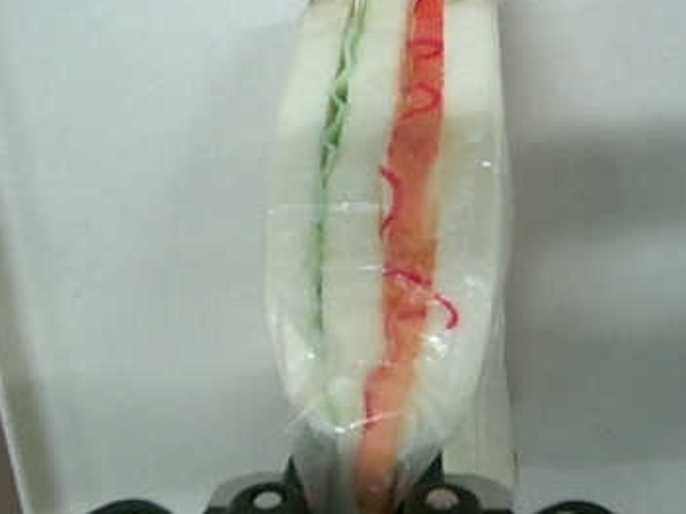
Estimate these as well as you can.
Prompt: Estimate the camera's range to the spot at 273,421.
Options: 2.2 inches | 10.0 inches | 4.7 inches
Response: 10.0 inches

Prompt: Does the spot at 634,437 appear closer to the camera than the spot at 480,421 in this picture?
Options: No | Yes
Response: No

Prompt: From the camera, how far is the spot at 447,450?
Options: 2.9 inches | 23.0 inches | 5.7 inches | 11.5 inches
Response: 5.7 inches

